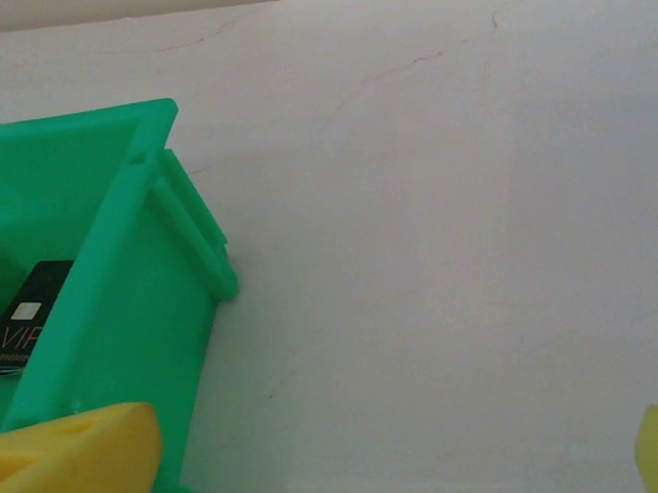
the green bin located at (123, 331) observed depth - 141 mm
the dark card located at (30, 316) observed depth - 206 mm
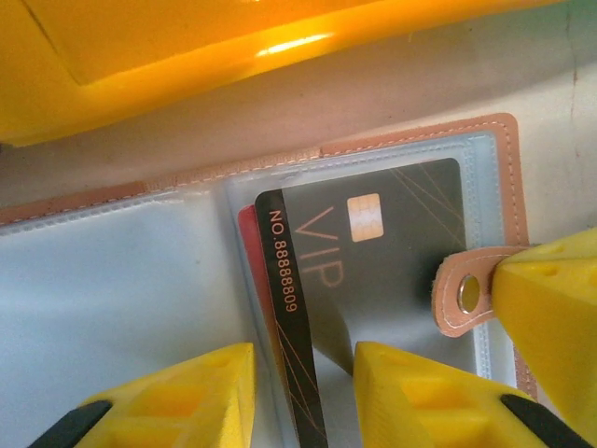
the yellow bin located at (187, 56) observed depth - 53 mm
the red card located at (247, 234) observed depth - 87 mm
